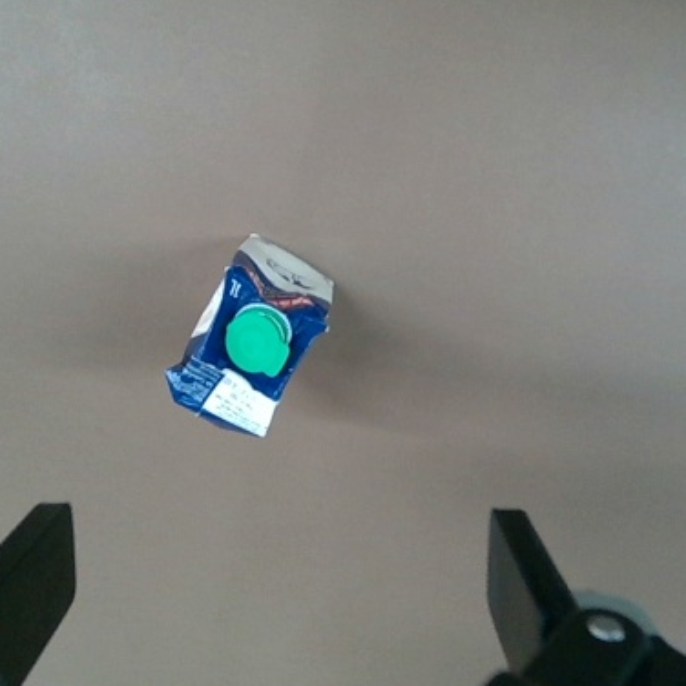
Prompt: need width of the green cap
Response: 0.032 m.

